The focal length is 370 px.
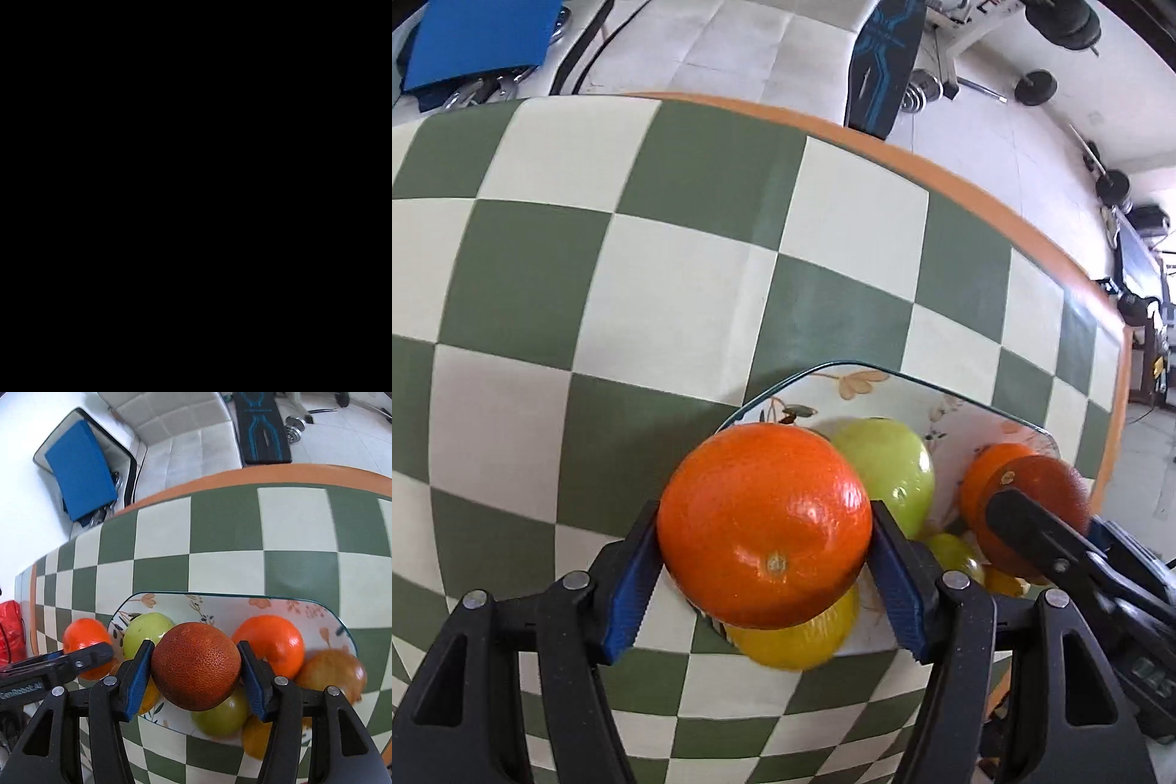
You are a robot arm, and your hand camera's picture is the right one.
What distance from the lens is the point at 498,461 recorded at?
13.7cm

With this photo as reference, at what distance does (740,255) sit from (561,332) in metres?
0.090

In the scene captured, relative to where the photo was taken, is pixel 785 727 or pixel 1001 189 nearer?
pixel 785 727

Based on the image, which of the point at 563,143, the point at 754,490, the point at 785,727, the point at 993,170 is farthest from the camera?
the point at 993,170

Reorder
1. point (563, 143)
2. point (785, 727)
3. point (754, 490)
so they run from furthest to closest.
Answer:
point (785, 727)
point (563, 143)
point (754, 490)

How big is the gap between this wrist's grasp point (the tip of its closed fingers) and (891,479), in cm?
5.1

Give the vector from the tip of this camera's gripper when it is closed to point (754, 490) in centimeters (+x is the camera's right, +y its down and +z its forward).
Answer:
(0.1, -1.7, -4.0)

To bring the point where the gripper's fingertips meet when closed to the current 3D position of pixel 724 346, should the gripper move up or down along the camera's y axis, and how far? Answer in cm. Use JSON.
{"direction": "up", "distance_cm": 6.2}

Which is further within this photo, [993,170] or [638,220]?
[993,170]

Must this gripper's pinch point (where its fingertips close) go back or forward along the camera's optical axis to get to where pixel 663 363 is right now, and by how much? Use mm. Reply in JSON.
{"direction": "forward", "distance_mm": 30}

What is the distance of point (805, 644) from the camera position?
12.5 cm

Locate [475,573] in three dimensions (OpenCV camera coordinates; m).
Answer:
(-0.171, 0.100, 0.133)

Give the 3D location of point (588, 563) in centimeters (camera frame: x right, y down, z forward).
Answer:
(-9.9, 8.7, 15.5)

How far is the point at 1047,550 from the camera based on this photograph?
0.323 feet

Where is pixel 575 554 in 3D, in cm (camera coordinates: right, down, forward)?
(-10.5, 8.2, 15.2)

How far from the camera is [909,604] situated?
2.79 inches

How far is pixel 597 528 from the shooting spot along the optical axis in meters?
0.155

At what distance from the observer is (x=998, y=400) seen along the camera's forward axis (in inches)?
8.81

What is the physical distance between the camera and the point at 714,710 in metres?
0.185

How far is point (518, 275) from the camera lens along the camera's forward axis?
133mm

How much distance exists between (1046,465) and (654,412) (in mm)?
181

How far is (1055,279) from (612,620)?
0.350 meters

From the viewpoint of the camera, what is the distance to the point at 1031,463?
14.2 cm

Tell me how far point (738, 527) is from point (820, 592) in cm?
3.0

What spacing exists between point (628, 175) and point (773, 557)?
171 mm

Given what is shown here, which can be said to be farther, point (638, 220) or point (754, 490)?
point (638, 220)

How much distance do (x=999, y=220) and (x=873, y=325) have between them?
0.144m
